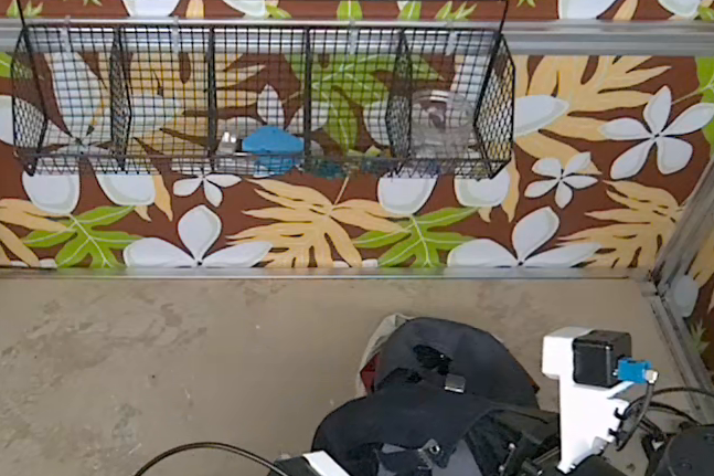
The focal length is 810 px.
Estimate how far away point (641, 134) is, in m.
1.08
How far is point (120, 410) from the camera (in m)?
1.08
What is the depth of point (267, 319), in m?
1.20
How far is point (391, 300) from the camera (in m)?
1.22
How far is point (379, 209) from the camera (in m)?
1.18
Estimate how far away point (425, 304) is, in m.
1.20
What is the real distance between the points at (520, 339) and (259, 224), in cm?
41.4
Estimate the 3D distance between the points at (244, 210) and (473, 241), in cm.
35.7
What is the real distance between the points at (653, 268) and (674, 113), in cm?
28.6
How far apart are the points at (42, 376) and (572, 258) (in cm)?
82.5
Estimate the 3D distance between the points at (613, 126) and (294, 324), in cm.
50.0
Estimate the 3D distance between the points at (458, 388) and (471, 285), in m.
0.33
